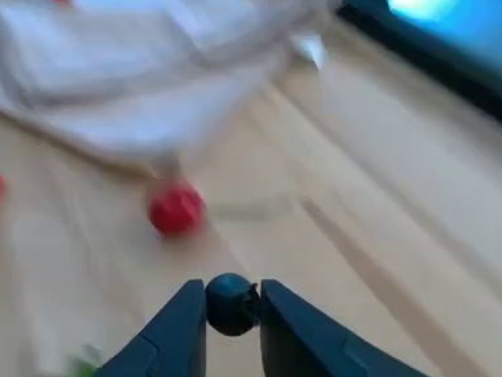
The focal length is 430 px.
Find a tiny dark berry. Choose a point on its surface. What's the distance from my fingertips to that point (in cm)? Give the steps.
Where the fingertips would meet: pixel (238, 300), depth ~ 10.9 cm
Tiny dark berry: pixel (229, 305), depth ~ 10.2 cm
Ahead = object depth - fingertip depth = 10.2 - 10.9 = -0.7 cm
Right of the fingertips ~ -0.3 cm
Down from the fingertips ~ 0.0 cm
Total distance = sqrt(ahead**2 + right**2 + down**2) = sqrt((-0.7)**2 + (-0.3)**2 + 0.0**2) = 0.8 cm
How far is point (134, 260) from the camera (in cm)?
18.9
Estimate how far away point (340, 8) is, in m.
0.33
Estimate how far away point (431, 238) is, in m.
0.20
